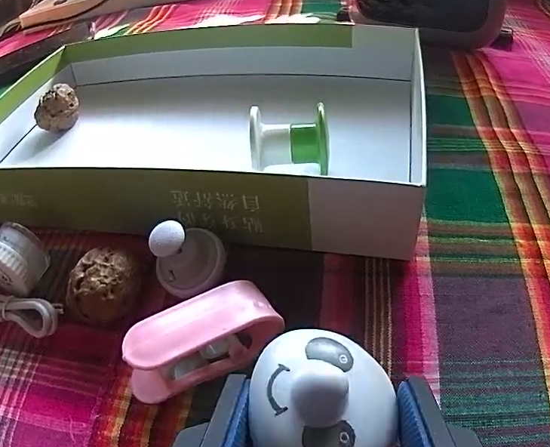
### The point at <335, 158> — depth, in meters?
0.208 meters

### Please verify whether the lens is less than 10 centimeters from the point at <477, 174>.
No

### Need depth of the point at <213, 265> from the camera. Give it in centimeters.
15.4 centimeters

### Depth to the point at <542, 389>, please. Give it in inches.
4.7 inches

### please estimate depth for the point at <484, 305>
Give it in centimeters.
14.5 centimeters

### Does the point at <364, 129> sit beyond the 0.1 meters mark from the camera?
Yes

